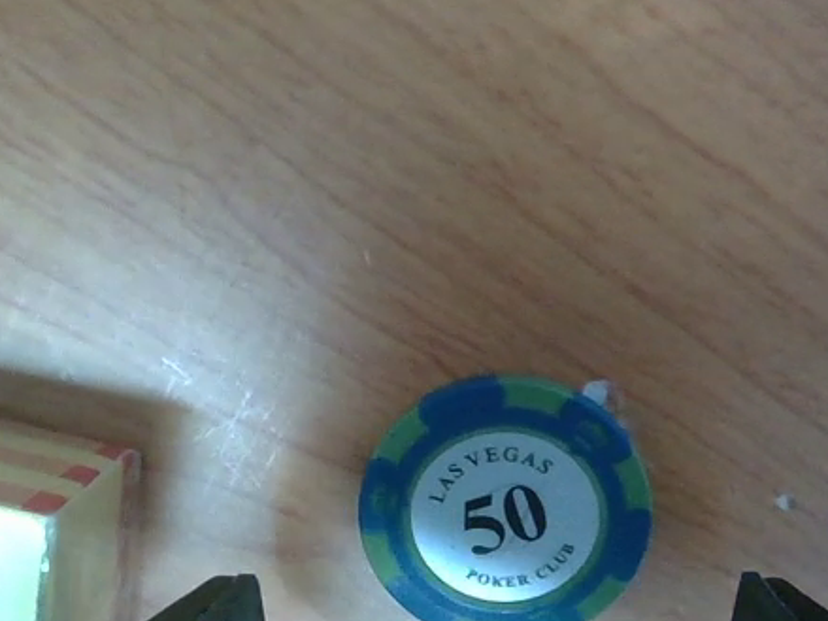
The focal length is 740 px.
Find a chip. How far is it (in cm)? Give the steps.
Pixel: (506, 495)
Edges: (359, 509), (651, 509)
Apparent span = 651 - 359 = 292 px
Real span ≈ 4.0 cm
Distance from the camera = focal length × real span / apparent span = 740 × 4.0 / 292 = 10.1 cm
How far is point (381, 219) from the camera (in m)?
0.093
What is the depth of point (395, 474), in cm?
10.0
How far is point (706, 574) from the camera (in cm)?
10.6
